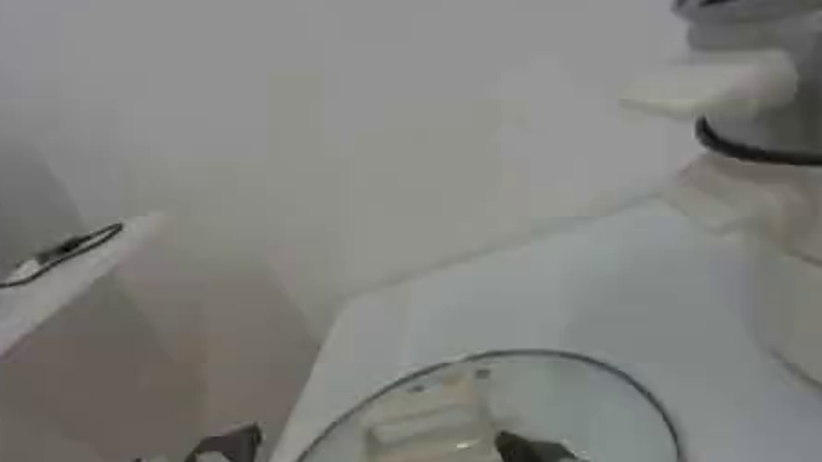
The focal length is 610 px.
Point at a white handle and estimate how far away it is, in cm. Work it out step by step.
Pixel: (734, 81)
Edge pixels: (625, 92), (797, 77)
Apparent span = √((797 - 625)² + (92 - 77)²) = 173 px
Physical span ≈ 7.7 cm
Depth = focal length · physical span / apparent span = 610 · 7.7 / 173 = 27.2 cm
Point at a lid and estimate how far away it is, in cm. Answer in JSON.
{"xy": [404, 448], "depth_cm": 38.6}
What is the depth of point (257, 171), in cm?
75.8
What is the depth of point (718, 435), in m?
0.348
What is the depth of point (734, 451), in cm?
33.4
